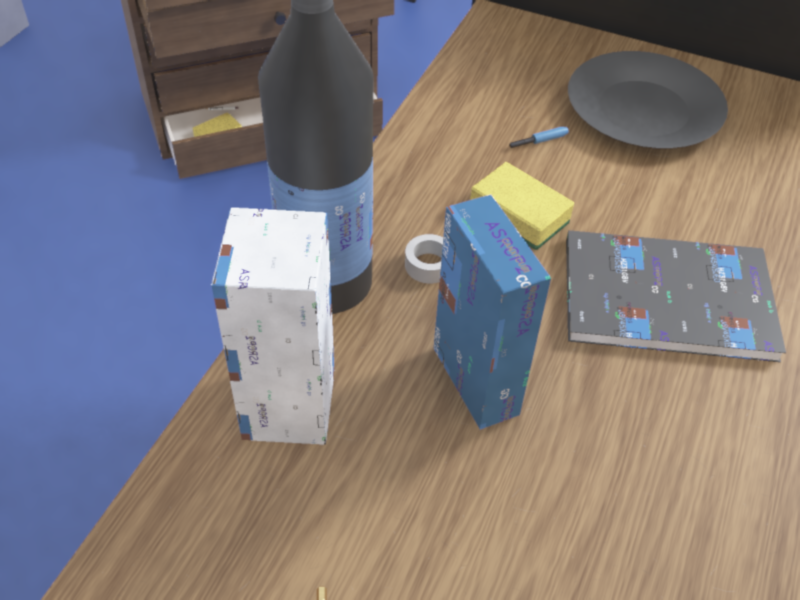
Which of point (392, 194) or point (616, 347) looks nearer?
point (616, 347)

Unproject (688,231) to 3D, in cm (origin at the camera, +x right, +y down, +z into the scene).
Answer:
(29.5, -7.0, 92.7)

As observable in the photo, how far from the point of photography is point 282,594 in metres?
0.667

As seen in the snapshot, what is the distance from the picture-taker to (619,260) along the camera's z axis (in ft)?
2.880

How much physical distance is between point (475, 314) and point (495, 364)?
4.2 centimetres

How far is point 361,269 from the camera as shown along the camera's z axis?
2.691 ft

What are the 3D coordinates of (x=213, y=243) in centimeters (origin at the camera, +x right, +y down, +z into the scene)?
(-45.4, -13.8, 221.1)

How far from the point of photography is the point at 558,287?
0.872m

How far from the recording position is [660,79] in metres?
1.085

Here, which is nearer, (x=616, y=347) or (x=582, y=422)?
(x=582, y=422)

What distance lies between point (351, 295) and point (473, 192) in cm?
18.0

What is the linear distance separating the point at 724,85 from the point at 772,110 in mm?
65

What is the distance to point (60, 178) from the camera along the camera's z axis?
234.9 centimetres

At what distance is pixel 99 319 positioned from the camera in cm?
204.7

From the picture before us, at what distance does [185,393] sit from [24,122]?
1061 millimetres

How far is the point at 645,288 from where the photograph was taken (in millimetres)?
855

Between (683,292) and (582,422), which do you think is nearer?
(582,422)
